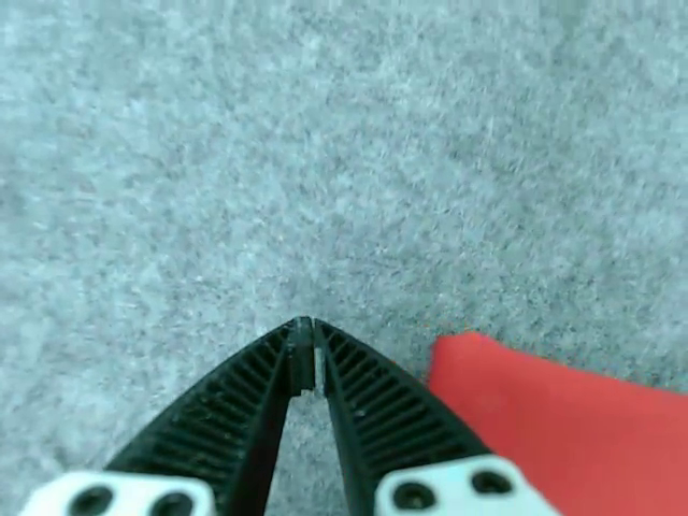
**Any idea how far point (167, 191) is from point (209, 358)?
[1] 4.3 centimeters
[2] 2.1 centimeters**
1

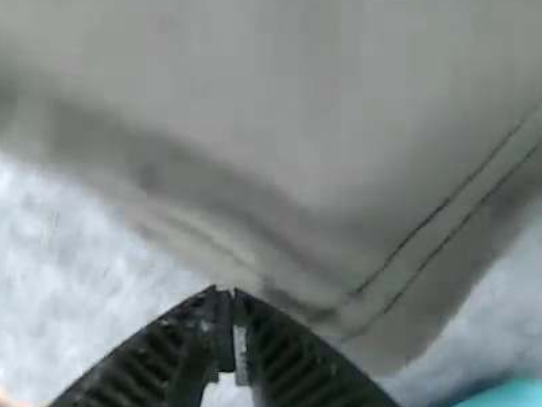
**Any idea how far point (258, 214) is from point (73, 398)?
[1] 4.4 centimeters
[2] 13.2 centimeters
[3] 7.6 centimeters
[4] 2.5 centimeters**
3

